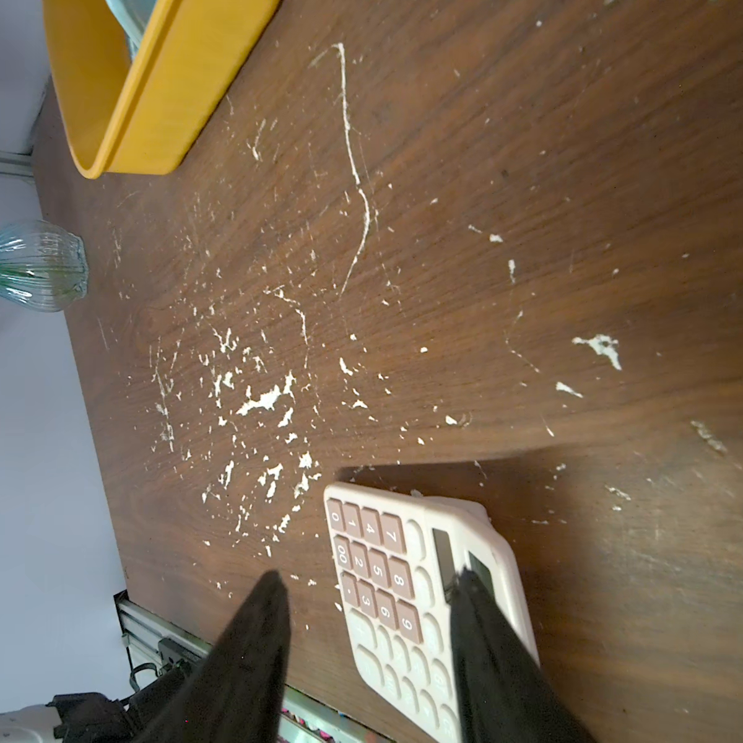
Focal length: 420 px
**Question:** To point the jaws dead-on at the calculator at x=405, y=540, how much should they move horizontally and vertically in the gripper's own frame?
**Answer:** right 20 mm and down 76 mm

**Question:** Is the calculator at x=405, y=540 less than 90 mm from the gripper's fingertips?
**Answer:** nope

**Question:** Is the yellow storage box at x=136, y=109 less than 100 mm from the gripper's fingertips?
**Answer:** nope

